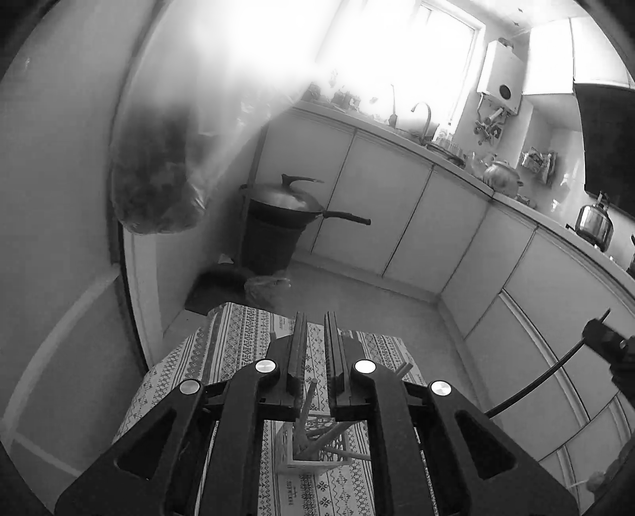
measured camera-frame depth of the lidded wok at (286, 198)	33.3 inches
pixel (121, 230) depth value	8.4 inches
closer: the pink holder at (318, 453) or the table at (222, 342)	the pink holder
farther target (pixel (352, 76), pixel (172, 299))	pixel (352, 76)
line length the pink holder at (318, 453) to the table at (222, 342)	10.6 inches
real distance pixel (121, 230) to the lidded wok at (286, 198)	26.4 inches
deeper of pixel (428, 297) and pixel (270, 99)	pixel (428, 297)
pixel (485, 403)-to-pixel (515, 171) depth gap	8.4 inches
